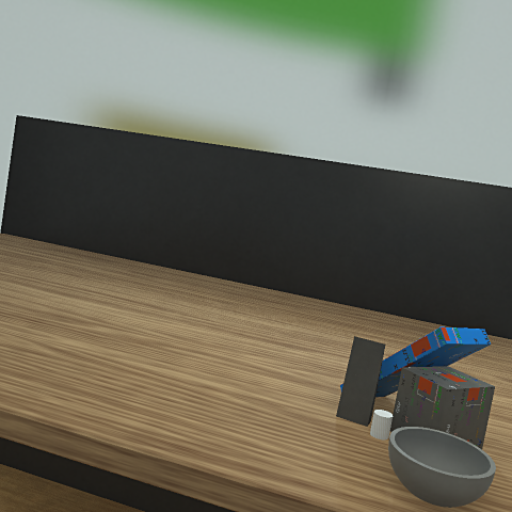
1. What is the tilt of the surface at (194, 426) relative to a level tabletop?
Around 0°.
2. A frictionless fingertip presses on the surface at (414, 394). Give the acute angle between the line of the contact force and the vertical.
Around 90°.
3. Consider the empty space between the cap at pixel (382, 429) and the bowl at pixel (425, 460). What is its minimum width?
Around 5.2 cm.
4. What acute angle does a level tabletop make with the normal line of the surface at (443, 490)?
Around 17°.
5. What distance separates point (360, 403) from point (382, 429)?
Around 4.9 cm.
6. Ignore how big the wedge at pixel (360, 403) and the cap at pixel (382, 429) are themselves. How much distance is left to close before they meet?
Around 1.2 cm.
